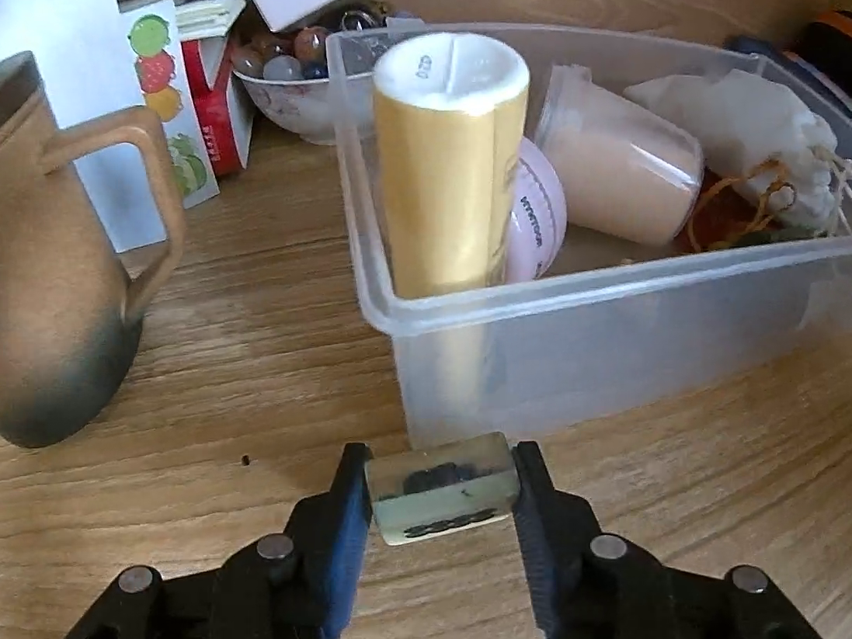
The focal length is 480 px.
If sunlight bounced off a mirror at the beige jar and landed on the white drawstring pouch, which way in the frame would the reflected light travel, right or left? Right.
To tow the beige jar farther from the small pale translucent block at (443, 491), which way should the robot drag it, right or left? Right.
In a frame centered on the small pale translucent block at (443, 491) with image x pointing right, is the x coordinate of the white drawstring pouch negative or positive? Positive.
If the only one of the tall yellow tube and the white drawstring pouch left unmoved is the one nearest the lens, is the tall yellow tube left unmoved? Yes.
In a depth visualization where nearer surfaces are drawn brighter, which would appear darker, the tall yellow tube or the beige jar? The beige jar.
